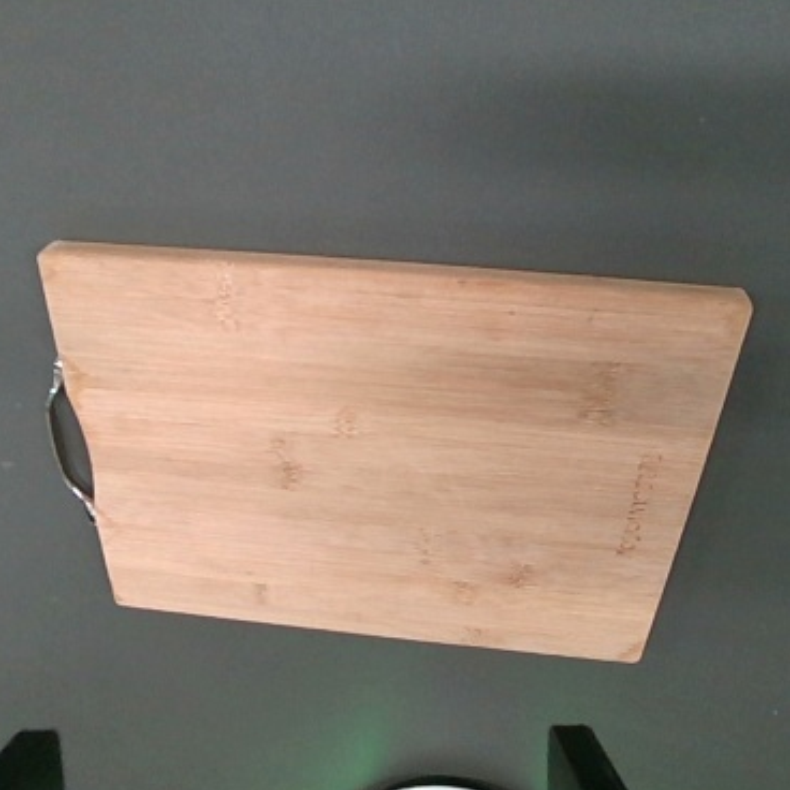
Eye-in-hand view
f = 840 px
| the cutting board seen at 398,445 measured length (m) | 0.351 |
